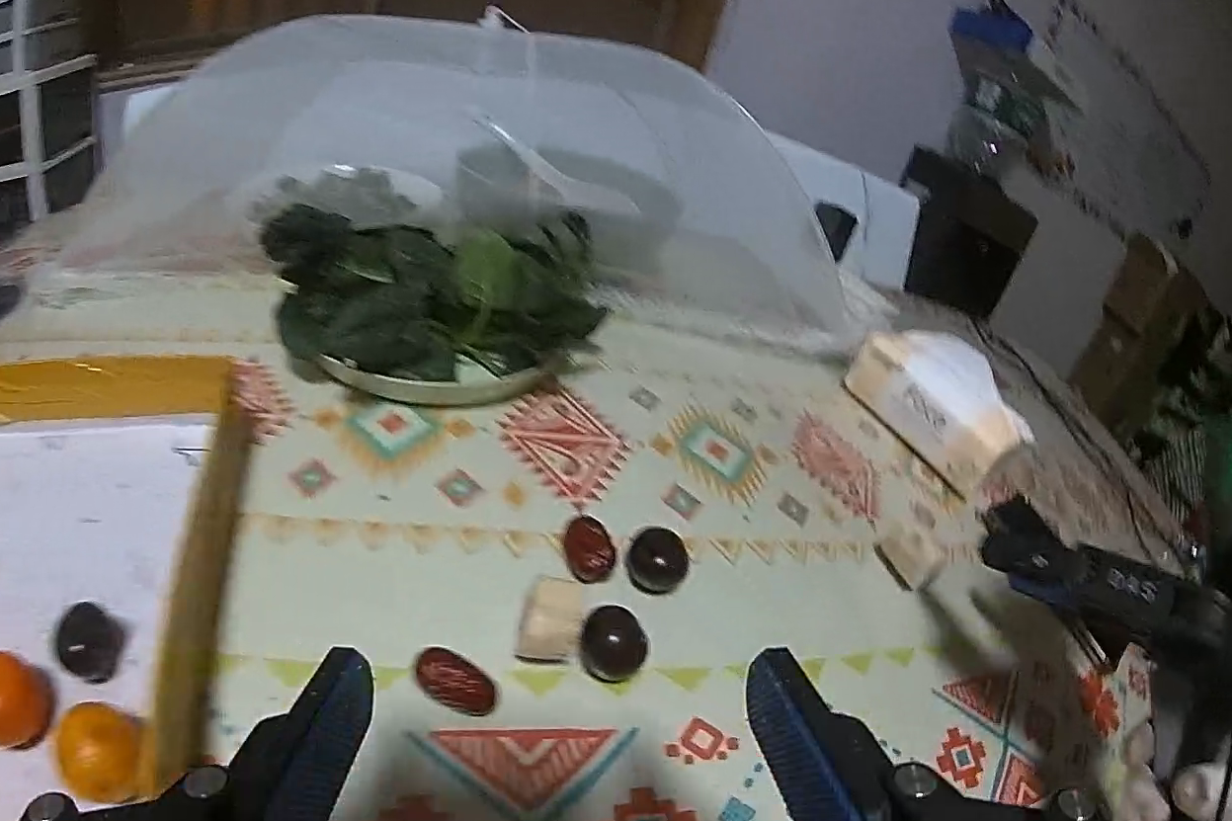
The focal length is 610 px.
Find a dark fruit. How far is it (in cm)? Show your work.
Position in the image: (613, 646)
Edges: (582, 661), (641, 626)
Size in the image = sqrt((641 - 582)^2 + (661 - 626)^2) = 69 px
True size: about 2.5 cm
Distance from the camera = focal length * true size / size in the image = 610 * 2.5 / 69 = 22.1 cm
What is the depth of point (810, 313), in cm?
45.0
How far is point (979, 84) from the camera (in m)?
1.04
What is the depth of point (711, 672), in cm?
24.1
